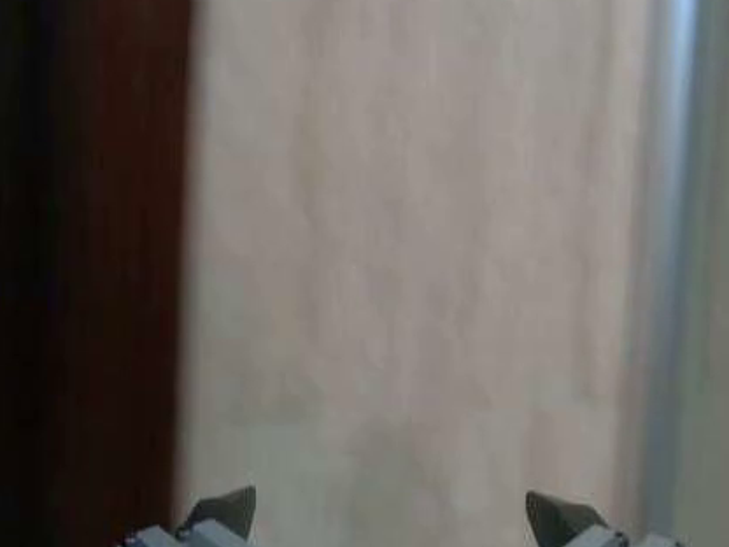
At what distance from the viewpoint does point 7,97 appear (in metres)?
0.365

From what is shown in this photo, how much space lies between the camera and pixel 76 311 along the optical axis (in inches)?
12.52

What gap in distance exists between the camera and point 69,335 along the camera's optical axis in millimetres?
324

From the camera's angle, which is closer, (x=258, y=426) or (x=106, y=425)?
(x=106, y=425)

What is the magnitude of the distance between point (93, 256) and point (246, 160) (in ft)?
0.348

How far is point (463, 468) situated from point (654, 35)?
407mm

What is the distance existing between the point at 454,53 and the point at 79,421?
13.35 inches

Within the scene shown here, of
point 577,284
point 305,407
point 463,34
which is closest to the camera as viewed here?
point 305,407

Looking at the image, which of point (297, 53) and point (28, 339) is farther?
point (297, 53)

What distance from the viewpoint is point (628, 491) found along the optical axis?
1.967 ft

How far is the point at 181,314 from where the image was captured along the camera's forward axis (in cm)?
33.7

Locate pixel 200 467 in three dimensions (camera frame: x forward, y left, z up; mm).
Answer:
(367, 107, -94)

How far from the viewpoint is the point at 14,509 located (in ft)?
1.145

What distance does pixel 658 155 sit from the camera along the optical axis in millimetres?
614

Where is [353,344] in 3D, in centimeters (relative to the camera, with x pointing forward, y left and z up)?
(42.7, 1.0, -4.0)

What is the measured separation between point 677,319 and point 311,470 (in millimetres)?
418

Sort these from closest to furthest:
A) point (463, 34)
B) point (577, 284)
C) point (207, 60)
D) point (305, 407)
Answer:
point (207, 60), point (305, 407), point (463, 34), point (577, 284)

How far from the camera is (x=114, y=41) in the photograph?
0.318m

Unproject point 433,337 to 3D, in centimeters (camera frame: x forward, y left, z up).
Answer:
(46.9, -5.5, -3.9)

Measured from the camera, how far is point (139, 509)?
328 millimetres

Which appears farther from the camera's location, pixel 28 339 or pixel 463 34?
pixel 463 34

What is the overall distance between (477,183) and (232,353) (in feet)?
0.770

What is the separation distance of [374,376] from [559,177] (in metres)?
0.244
